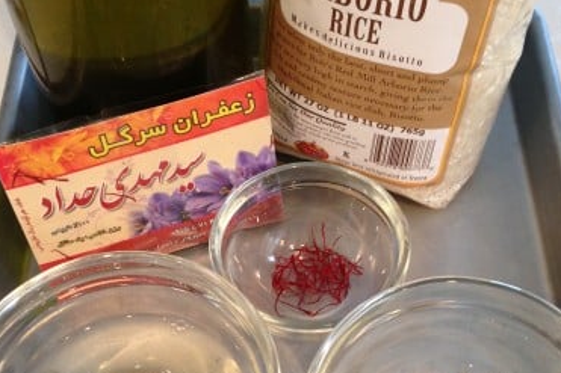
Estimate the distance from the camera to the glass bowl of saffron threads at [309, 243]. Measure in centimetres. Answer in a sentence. In this image, the depth of the glass bowl of saffron threads at [309, 243] is roughly 47 cm.
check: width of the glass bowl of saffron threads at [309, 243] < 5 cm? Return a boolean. false
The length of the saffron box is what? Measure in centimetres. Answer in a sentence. The physical length of the saffron box comes to roughly 8 cm.
